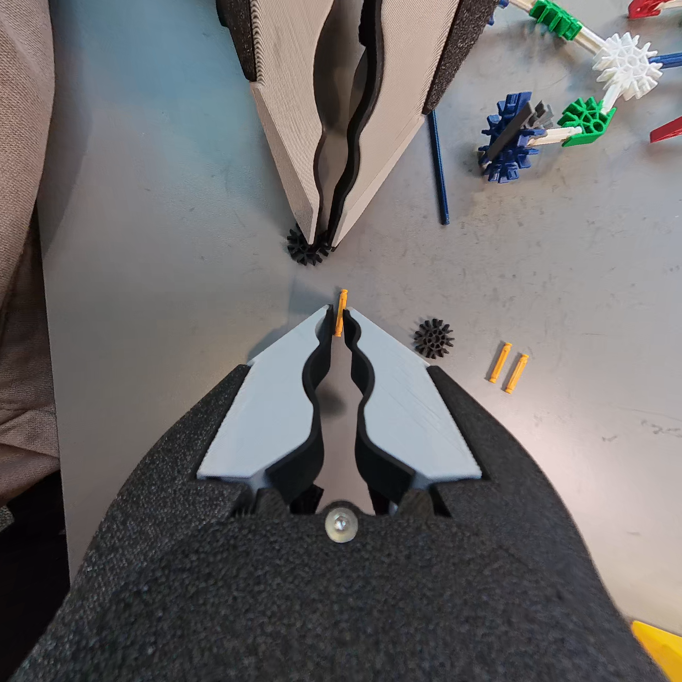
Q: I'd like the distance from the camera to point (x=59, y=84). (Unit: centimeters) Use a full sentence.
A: Relative to the camera, point (x=59, y=84) sits at a depth of 13.2 cm.
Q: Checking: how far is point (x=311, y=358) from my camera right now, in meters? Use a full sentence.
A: From the viewpoint of this photo, point (x=311, y=358) is 0.100 m away.
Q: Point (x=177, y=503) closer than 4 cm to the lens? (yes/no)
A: No.
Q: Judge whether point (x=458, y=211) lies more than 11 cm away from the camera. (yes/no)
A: Yes.
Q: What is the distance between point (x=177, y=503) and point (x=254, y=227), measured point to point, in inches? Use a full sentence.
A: The estimated distance from point (x=254, y=227) to point (x=177, y=503) is 5.1 in.
